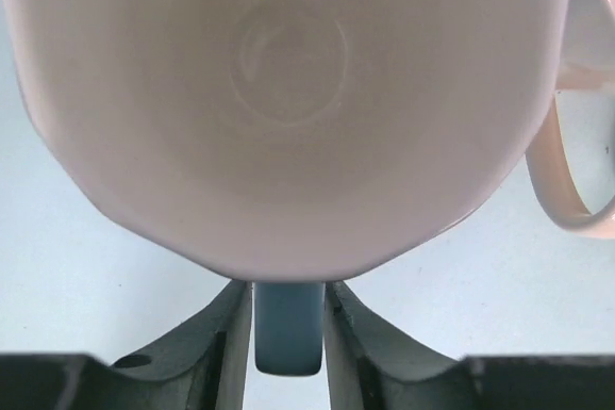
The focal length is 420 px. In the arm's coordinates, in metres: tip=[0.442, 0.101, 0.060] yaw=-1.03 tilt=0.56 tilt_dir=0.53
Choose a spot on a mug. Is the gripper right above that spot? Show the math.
Mug: at (583, 64)
Spot straight below the gripper: (285, 281)
Offset right in the image: about 0.075 m
Offset up in the image: about 0.071 m
Image right, in the arm's axes = (cos(yaw), sin(yaw)) = (cos(-1.03), sin(-1.03)) = (0.515, -0.857)
Image up, in the arm's axes = (-sin(yaw), cos(yaw)) = (0.857, 0.515)
Move = offset right * image right + offset up * image up = 0.075 * (0.515, -0.857) + 0.071 * (0.857, 0.515) = (0.099, -0.028) m
Goal = tip + move = (0.442, 0.101) + (0.099, -0.028) = (0.541, 0.073) m
Distance to move = sqrt(0.099^2 + (-0.028)^2) = 0.103 m
Lined up (within 0.02 m)? 0.103 >= 0.02, so no
